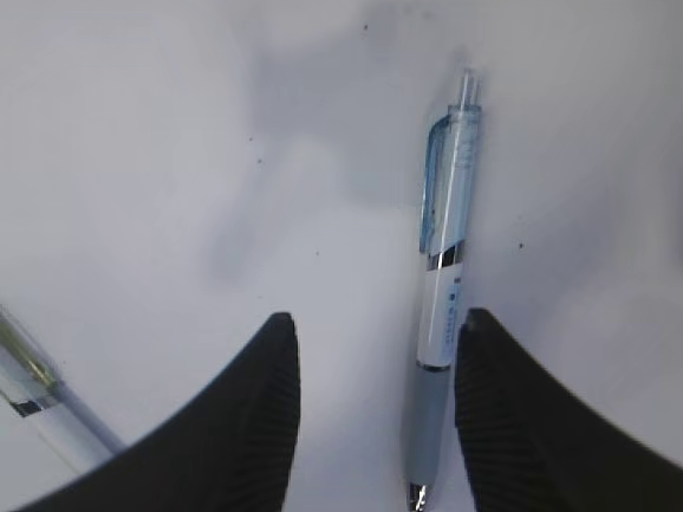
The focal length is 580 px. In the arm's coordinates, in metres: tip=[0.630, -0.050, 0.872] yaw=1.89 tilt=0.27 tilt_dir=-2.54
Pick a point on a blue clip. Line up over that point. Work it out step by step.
Blue clip: pixel (434, 148)
Going straight down, the gripper lands at: (387, 244)
Gap right in the picture ≈ 0.015 m
Gap up in the picture ≈ 0.033 m
Picture right, in the arm's axes = (cos(yaw), sin(yaw)) = (cos(1.89), sin(1.89)) = (-0.314, 0.949)
Picture up, in the arm's axes = (-sin(yaw), cos(yaw)) = (-0.949, -0.314)
Move = gap right · picture right + gap up · picture up = 0.015 · (-0.314, 0.949) + 0.033 · (-0.949, -0.314) = (-0.036, 0.004) m
Target = tip + move = (0.630, -0.050) + (-0.036, 0.004) = (0.594, -0.046) m
Distance to move = √((-0.036)² + 0.004²) = 0.036 m
Already lined up (within 0.02 m)? 0.036 ≥ 0.02, so no
